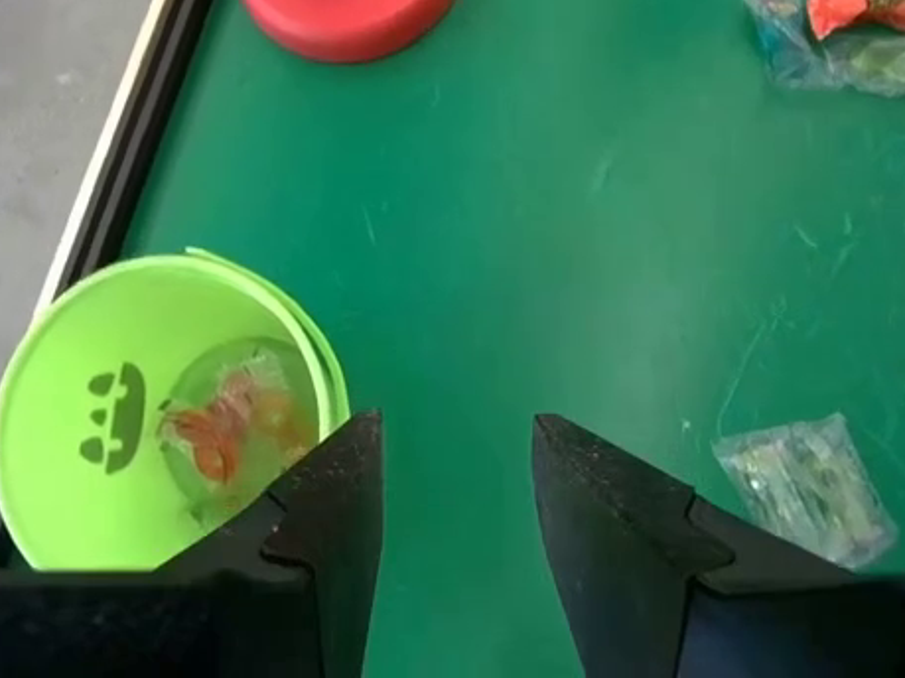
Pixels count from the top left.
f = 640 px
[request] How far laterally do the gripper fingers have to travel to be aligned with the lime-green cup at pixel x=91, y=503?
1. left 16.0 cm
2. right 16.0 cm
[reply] 1.
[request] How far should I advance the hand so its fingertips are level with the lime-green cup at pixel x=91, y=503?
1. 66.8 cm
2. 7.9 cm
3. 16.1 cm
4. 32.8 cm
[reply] 3.
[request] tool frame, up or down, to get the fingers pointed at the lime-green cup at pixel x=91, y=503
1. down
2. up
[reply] 1.
